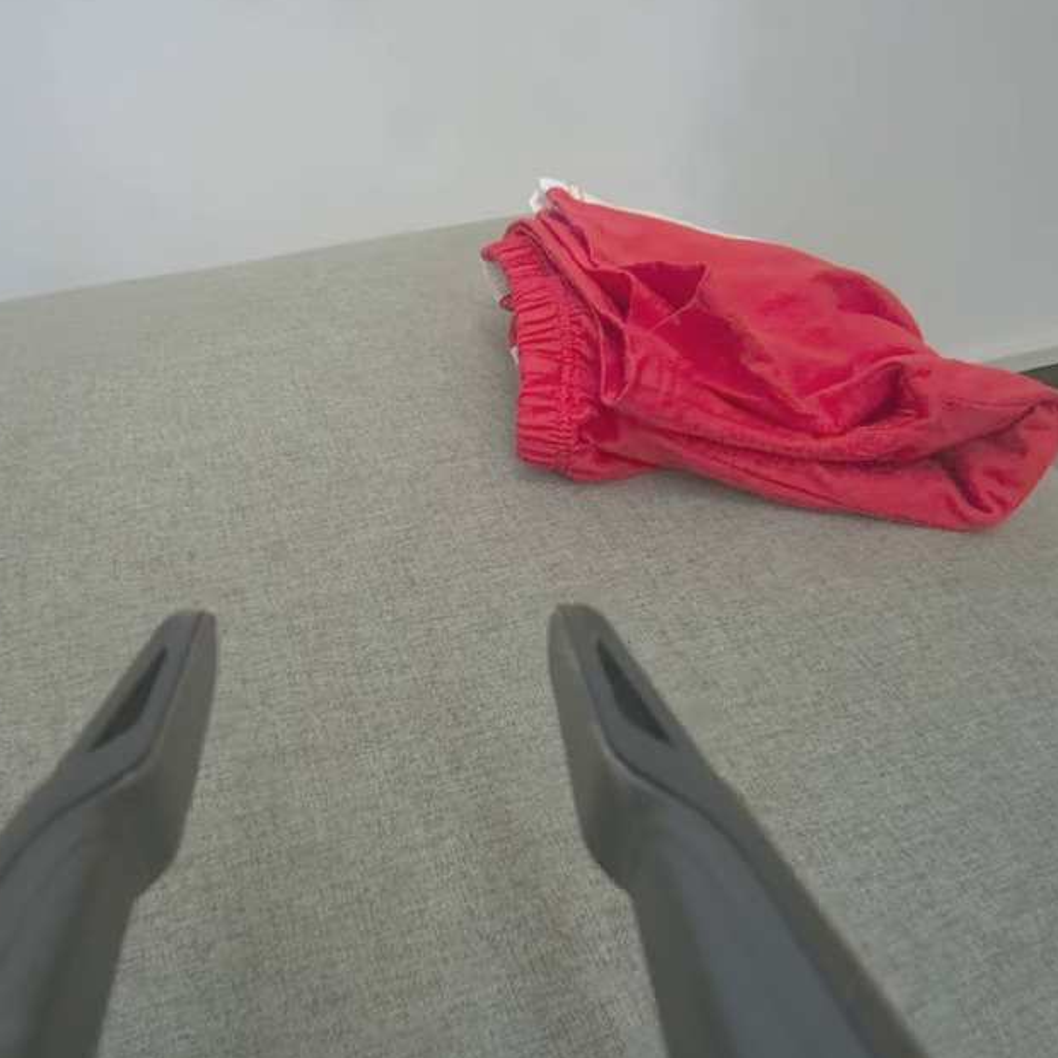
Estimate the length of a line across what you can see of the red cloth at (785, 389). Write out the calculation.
True size ~ 16.1 cm
Edges: (514, 320), (1053, 458)
Size in the image = sqrt((1053 - 514)**2 + (458 - 320)**2) = 556 px
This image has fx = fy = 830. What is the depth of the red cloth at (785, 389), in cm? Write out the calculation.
Distance from the camera = focal length * true size / size in the image = 830 * 16.1 / 556 = 24.0 cm
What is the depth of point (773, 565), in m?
0.23
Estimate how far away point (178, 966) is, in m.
0.16
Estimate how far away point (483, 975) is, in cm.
15.6
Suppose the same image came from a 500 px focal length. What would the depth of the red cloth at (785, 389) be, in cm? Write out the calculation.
Distance from the camera = focal length * true size / size in the image = 500 * 16.1 / 556 = 14.5 cm
